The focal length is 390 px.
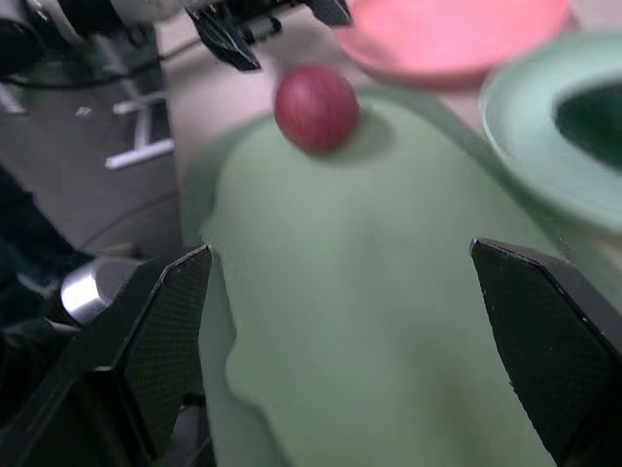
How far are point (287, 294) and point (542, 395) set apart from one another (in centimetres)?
15.7

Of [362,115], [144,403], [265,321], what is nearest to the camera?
[144,403]

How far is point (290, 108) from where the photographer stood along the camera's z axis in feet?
0.811

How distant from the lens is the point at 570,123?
0.224 metres

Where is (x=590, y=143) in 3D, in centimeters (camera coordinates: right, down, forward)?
(16.4, -5.1, 21.8)

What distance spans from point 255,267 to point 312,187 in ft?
0.232

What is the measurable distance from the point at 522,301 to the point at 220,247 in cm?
19.9

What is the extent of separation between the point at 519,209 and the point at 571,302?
0.564ft

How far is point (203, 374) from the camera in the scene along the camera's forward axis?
0.655 ft

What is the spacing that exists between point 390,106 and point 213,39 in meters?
0.169

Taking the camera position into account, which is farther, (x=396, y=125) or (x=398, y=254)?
(x=396, y=125)

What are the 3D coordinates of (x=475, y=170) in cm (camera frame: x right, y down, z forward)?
(10.8, -3.9, 24.2)

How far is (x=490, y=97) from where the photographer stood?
0.877 feet

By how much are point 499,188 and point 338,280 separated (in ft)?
0.370

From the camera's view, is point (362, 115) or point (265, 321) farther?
point (362, 115)

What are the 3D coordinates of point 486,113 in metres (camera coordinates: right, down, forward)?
(0.121, -0.080, 0.255)

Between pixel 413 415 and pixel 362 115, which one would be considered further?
pixel 362 115

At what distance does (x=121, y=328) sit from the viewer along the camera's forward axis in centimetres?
6.1

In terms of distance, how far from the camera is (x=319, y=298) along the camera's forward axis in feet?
0.697

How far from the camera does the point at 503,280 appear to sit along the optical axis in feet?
0.282

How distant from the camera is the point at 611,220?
18.8 cm

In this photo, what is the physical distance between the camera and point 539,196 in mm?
210

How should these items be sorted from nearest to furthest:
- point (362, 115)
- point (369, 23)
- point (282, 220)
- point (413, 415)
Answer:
point (413, 415)
point (282, 220)
point (362, 115)
point (369, 23)
